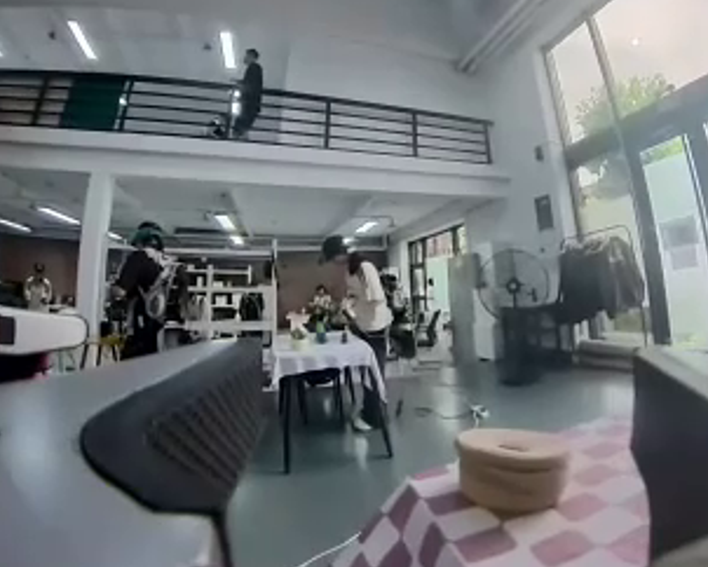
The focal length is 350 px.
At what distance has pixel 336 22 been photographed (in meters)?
4.574

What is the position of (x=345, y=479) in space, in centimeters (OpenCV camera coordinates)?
(-8.4, 120.1, 217.9)

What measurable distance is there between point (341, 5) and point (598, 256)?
5.311 meters

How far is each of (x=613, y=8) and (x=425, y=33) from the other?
314.1 centimetres

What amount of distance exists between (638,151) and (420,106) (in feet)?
10.777

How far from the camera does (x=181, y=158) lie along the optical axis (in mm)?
3943

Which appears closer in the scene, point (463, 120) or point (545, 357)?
point (545, 357)

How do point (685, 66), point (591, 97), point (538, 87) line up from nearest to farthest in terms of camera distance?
point (685, 66) < point (591, 97) < point (538, 87)

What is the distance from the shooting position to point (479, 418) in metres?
2.863

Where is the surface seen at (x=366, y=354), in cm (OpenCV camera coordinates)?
(7.9, 48.4, 245.5)

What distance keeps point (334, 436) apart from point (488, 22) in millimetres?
6054

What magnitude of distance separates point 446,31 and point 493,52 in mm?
1095

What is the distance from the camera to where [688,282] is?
101.02 inches

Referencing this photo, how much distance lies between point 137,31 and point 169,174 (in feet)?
12.900

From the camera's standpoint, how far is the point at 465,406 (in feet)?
10.543

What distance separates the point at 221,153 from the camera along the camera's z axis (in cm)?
393.7

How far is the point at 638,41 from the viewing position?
2.443 meters

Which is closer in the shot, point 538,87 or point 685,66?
point 685,66

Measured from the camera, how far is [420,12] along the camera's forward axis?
4.777m

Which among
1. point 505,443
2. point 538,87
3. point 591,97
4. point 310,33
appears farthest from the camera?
point 310,33

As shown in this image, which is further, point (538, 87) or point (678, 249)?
point (538, 87)

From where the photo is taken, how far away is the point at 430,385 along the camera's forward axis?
4154 millimetres

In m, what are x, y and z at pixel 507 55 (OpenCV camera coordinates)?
(2.374, -3.576, 4.397)
